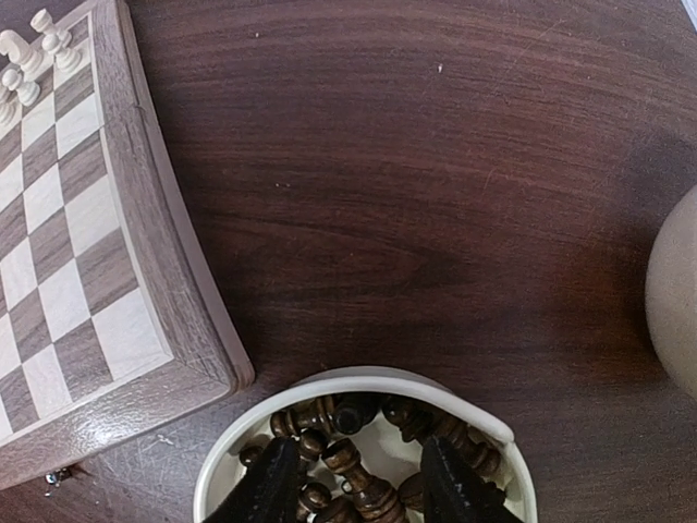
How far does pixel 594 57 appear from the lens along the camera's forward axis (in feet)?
0.579

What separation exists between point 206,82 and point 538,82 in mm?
185

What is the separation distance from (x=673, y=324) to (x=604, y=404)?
0.191ft

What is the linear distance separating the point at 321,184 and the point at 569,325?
0.432 feet

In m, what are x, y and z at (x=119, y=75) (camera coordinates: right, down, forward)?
(-0.126, -0.099, 0.155)

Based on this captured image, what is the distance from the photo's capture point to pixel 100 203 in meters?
0.141

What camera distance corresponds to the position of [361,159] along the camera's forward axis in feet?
0.546

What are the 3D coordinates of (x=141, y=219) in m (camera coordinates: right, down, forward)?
(-0.090, -0.017, 0.139)

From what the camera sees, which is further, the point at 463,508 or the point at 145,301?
the point at 145,301

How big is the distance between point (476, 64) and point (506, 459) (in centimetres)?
18.8

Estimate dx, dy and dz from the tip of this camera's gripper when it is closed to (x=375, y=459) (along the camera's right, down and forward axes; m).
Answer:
(0.007, 0.024, 0.038)

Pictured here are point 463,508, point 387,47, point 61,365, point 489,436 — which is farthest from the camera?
point 387,47

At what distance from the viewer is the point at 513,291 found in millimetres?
153

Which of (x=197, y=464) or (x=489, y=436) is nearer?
(x=489, y=436)

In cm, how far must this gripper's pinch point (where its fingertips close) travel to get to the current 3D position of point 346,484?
4.2

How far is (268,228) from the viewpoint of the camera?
0.532 ft

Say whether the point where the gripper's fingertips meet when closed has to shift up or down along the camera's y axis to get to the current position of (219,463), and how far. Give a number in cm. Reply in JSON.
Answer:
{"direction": "down", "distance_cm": 2.0}

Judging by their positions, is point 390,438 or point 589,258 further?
point 589,258

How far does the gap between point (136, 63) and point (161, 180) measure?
3.55 inches

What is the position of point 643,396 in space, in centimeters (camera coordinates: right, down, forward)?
(14.9, 7.1, 14.0)

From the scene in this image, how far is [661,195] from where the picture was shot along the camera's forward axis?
15.9 centimetres

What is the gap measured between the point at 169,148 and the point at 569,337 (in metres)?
0.219

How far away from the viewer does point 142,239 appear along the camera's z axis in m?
0.137

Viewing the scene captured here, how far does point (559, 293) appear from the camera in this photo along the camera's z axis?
0.152 metres

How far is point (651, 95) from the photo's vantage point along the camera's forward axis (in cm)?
17.1

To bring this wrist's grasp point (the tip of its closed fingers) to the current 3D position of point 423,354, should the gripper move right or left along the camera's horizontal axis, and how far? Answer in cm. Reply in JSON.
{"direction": "right", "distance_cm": 2.7}

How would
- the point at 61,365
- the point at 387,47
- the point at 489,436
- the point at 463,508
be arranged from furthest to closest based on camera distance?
the point at 387,47 → the point at 61,365 → the point at 489,436 → the point at 463,508
